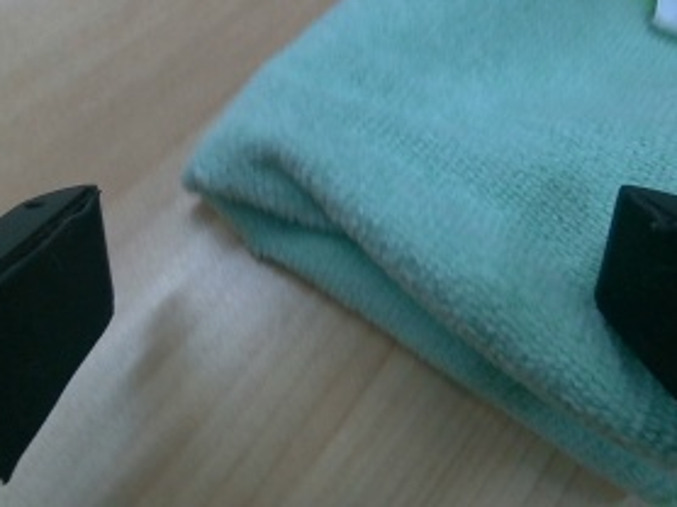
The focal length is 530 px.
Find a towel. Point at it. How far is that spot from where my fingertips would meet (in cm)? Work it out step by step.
Where the fingertips would meet: pixel (368, 224), depth ~ 11.2 cm
Towel: pixel (412, 164), depth ~ 9.9 cm
Forward = object depth - fingertip depth = 9.9 - 11.2 = -1.3 cm
Right of the fingertips ~ 0.7 cm
Down from the fingertips ~ -1.1 cm
Straight-line distance = sqrt(forward**2 + right**2 + down**2) = sqrt((-1.3)**2 + 0.7**2 + (-1.1)**2) = 1.8 cm
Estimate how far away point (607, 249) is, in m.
0.09
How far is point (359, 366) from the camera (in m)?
0.12
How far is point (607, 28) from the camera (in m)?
0.13
